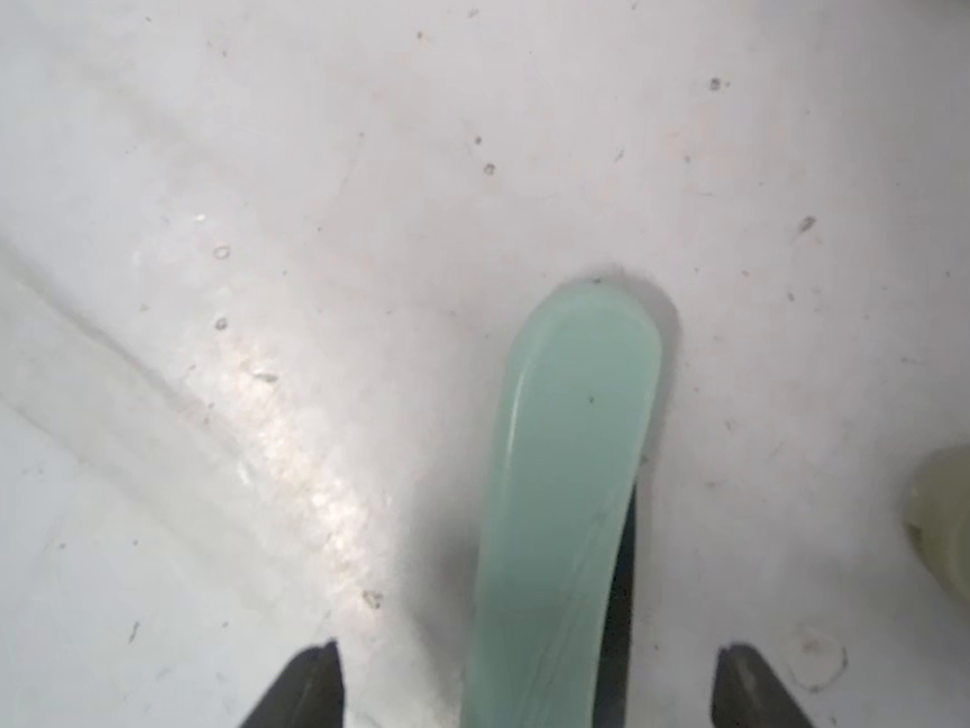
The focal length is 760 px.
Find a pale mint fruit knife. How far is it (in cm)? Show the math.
Location: (580, 391)
Edge pixels: (474, 601), (606, 619)
Size in the image = √((606 - 474)² + (619 - 601)²) = 133 px
True size ≈ 1.9 cm
Distance = focal length × true size / size in the image = 760 × 1.9 / 133 = 10.9 cm
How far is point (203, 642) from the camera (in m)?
0.118
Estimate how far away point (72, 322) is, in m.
0.119
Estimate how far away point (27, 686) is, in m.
0.119
